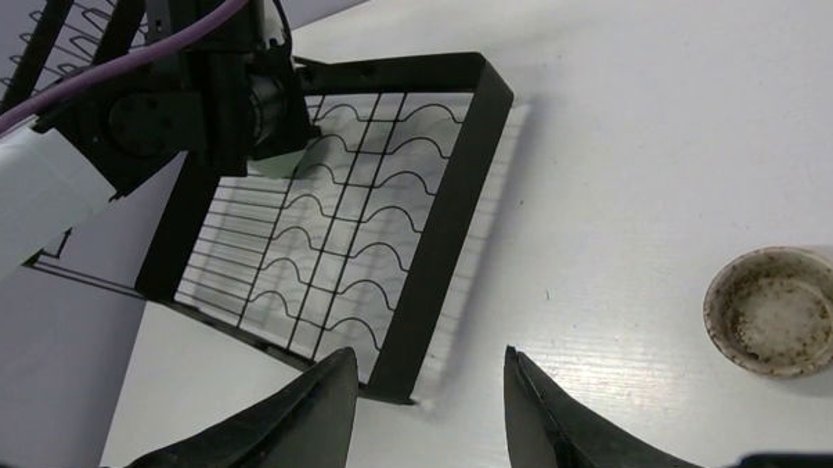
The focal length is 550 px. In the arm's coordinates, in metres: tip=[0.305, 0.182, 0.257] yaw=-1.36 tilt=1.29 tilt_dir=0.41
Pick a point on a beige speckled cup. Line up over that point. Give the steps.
Beige speckled cup: at (782, 309)
Where the gripper would land: (661, 439)
Gap right in the image: about 0.079 m
Gap up in the image: about 0.070 m
Image right, in the arm's axes = (cos(yaw), sin(yaw)) = (cos(-1.36), sin(-1.36)) = (0.209, -0.978)
Image up, in the arm's axes = (-sin(yaw), cos(yaw)) = (0.978, 0.209)
Move = gap right * image right + gap up * image up = 0.079 * (0.209, -0.978) + 0.070 * (0.978, 0.209) = (0.085, -0.063) m
Target = tip + move = (0.305, 0.182) + (0.085, -0.063) = (0.390, 0.119) m
Length of the move = sqrt(0.085^2 + (-0.063)^2) = 0.106 m
Lined up already (within 0.02 m)? 0.106 >= 0.02, so no
